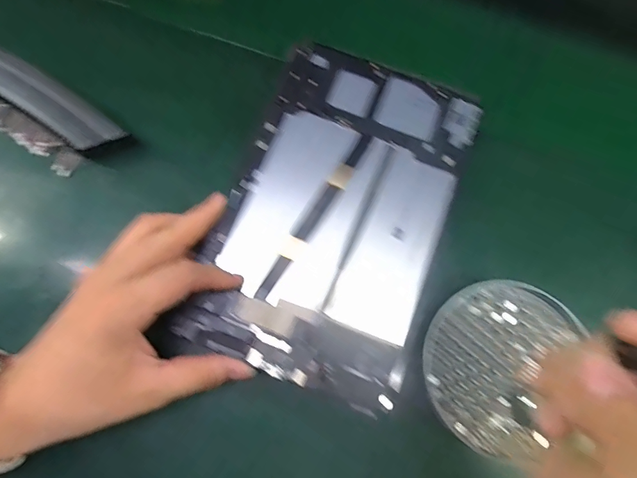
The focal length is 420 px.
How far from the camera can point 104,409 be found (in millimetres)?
244

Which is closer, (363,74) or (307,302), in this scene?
(307,302)

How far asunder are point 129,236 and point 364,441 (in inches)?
9.12

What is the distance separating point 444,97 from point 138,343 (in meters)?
0.273

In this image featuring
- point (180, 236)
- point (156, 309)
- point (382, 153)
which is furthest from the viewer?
point (382, 153)

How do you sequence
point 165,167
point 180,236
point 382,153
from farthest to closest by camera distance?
point 165,167 > point 382,153 > point 180,236

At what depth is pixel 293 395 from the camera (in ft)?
1.095

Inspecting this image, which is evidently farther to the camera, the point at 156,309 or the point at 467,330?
the point at 467,330

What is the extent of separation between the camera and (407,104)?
1.047ft

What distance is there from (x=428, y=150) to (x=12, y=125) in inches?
12.72

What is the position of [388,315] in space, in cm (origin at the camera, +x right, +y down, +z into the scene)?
(4.7, 5.2, 28.4)

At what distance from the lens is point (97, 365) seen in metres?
0.233

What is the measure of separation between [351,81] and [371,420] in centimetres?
26.4

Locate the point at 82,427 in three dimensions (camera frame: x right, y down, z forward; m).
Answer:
(-0.138, 0.110, 0.247)

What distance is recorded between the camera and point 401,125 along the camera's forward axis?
31.5 cm

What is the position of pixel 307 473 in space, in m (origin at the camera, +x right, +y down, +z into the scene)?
(-0.008, 0.178, 0.320)

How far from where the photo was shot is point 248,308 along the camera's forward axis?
0.919 feet

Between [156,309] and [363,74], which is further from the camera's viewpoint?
[363,74]

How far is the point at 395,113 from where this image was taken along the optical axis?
0.317 meters

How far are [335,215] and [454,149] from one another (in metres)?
0.103

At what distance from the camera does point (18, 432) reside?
0.752 ft

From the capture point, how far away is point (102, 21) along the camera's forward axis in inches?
14.79

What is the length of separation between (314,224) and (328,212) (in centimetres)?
1.3
